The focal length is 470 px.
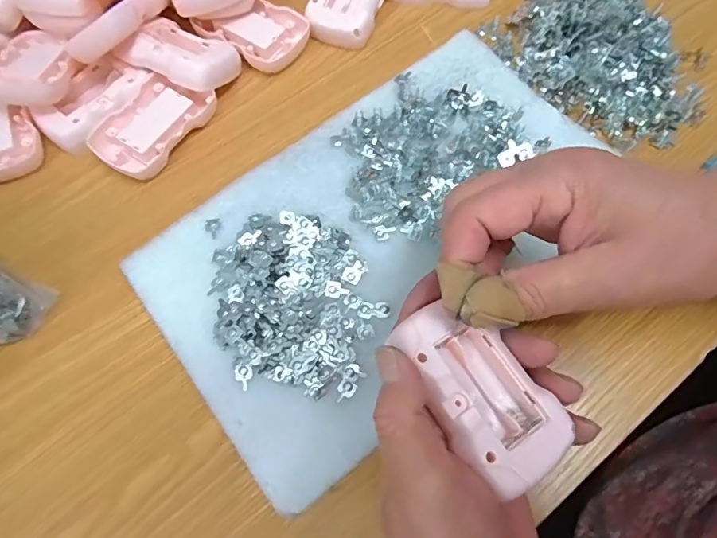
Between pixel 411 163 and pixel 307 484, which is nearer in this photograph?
pixel 307 484

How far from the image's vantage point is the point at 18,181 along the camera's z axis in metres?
0.334

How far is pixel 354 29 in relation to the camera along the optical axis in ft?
1.181

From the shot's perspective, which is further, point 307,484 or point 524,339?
point 307,484

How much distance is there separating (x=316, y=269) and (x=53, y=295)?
16.6 centimetres

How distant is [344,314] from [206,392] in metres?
0.090

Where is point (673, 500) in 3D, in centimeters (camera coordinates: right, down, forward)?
(20.3, 14.9, 30.4)

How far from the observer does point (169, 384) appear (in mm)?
282

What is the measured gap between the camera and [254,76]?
0.365m

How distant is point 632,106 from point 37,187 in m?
0.428

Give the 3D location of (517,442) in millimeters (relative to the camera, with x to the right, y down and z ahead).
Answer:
(66, 72, 196)

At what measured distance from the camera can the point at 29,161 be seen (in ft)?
1.101

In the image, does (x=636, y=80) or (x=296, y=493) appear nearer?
(x=296, y=493)

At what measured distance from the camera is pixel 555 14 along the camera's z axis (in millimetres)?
372

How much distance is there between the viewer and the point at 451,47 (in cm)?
36.6

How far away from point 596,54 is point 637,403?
0.247 m

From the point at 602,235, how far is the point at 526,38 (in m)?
0.253

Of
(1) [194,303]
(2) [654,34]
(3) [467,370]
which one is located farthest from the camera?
(2) [654,34]

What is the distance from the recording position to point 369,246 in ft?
0.980

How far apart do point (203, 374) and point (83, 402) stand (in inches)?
2.94

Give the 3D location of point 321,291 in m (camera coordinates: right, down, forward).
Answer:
(-0.023, 0.014, 0.286)

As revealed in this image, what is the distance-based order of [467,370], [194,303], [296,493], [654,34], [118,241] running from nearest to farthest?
1. [467,370]
2. [296,493]
3. [194,303]
4. [118,241]
5. [654,34]

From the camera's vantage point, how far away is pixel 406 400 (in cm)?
18.6
